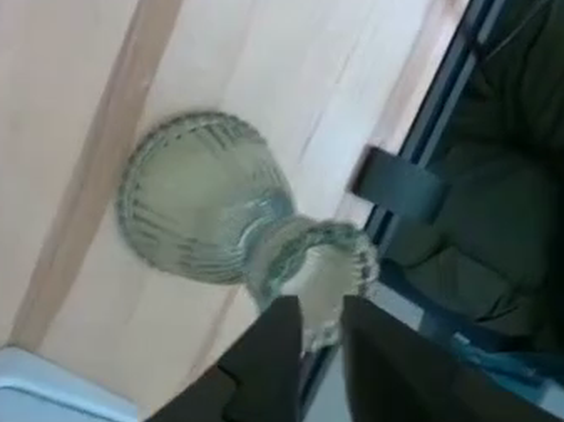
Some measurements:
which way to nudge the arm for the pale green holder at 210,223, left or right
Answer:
Left
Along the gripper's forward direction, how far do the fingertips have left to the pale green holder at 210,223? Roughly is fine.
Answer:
8cm
